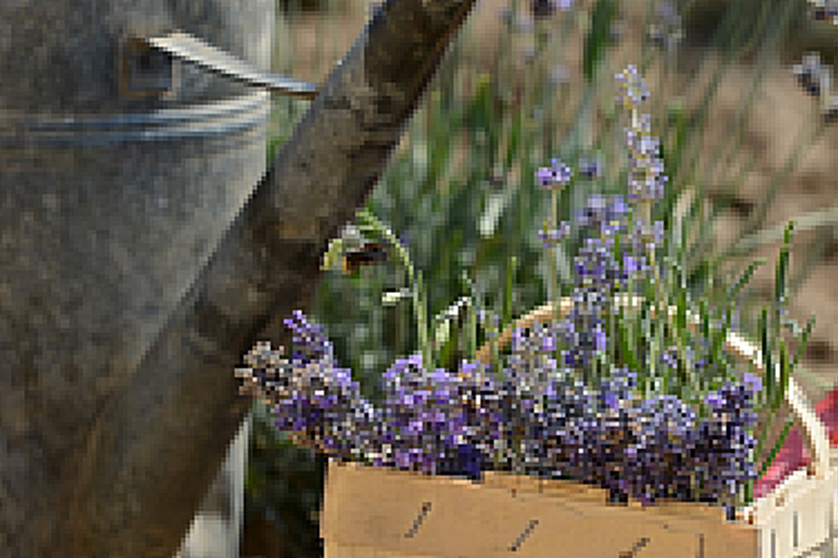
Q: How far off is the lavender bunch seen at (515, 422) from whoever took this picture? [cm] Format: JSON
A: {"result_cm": 65}
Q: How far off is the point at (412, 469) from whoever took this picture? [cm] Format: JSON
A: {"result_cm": 66}
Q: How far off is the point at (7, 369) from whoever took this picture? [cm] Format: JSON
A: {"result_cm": 75}
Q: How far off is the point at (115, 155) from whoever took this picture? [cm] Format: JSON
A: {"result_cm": 75}
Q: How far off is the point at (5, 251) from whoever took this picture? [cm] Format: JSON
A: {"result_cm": 74}
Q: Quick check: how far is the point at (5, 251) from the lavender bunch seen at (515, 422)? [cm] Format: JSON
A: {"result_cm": 25}
